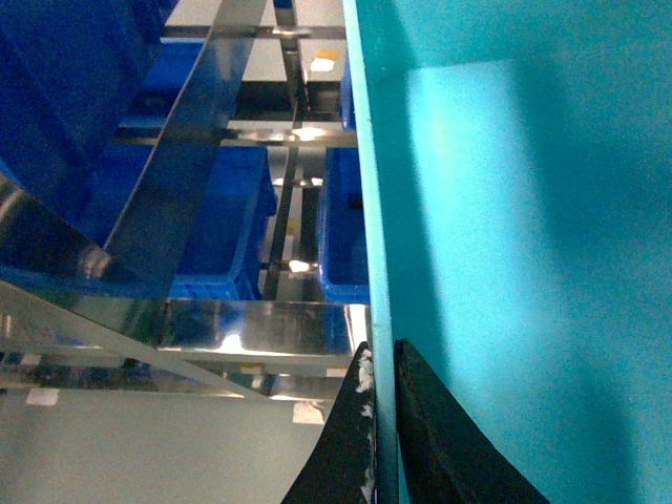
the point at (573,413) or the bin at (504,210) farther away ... the bin at (504,210)
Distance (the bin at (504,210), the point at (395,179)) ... 0.05 meters
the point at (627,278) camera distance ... 0.18 meters
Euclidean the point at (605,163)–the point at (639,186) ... 0.02 meters
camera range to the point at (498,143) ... 0.20 meters
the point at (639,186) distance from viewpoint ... 0.19 meters
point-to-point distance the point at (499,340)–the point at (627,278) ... 0.06 meters
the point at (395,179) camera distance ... 0.20 meters
